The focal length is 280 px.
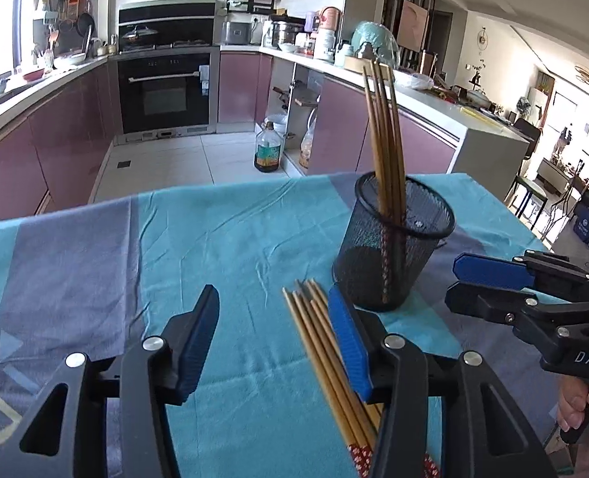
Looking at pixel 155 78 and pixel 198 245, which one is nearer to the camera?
pixel 198 245

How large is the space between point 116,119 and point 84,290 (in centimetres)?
218.9

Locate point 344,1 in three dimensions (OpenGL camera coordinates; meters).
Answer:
(0.348, 1.458, -1.216)

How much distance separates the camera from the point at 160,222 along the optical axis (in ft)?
0.888

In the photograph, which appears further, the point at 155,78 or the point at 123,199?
the point at 155,78

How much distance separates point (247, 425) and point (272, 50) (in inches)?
79.93

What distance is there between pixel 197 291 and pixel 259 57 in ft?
7.304

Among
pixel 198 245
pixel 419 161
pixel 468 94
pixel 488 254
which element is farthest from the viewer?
pixel 468 94

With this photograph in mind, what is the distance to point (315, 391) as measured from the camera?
0.581ft

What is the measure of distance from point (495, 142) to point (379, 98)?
754 millimetres

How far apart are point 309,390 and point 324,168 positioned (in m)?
1.305

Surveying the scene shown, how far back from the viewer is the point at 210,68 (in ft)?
5.839

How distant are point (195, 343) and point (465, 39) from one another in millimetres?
4916

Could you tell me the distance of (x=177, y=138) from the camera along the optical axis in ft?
6.744

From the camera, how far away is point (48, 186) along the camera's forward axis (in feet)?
2.309

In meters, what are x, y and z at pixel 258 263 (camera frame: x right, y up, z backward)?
(-0.034, -0.024, -0.261)

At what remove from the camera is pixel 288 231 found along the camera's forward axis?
0.300 meters

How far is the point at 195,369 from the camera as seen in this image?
0.256 ft

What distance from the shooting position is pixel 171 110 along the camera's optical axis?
74.64 inches

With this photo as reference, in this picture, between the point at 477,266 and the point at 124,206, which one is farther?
the point at 124,206

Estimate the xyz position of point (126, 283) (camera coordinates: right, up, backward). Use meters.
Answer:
(-0.149, -0.042, -0.211)

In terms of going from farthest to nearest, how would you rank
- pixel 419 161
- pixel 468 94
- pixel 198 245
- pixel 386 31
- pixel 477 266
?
pixel 468 94, pixel 386 31, pixel 419 161, pixel 198 245, pixel 477 266

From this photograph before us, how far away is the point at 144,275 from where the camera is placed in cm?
22.3
